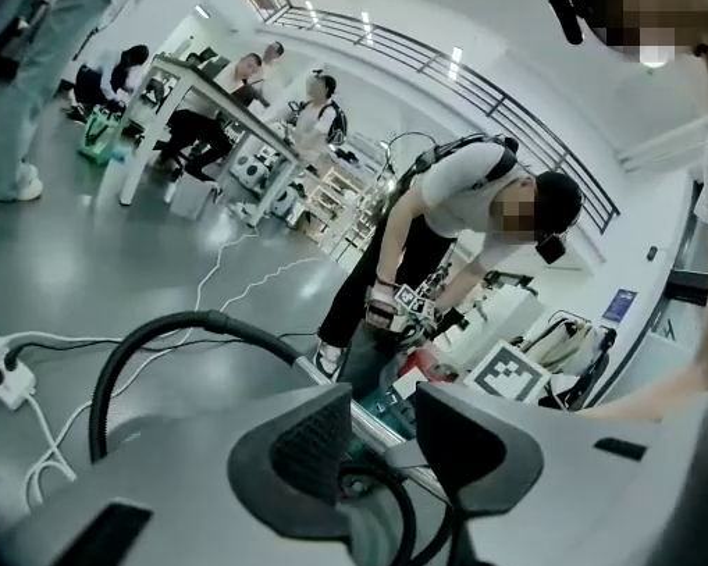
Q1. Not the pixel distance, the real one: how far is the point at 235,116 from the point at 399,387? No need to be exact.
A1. Somewhere around 1.53 m.

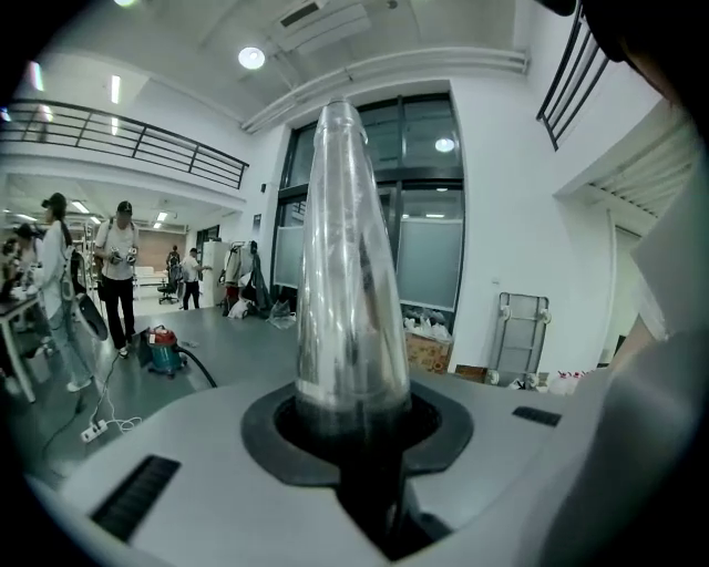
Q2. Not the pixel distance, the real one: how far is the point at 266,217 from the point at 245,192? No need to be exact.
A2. Somewhere around 1.31 m.

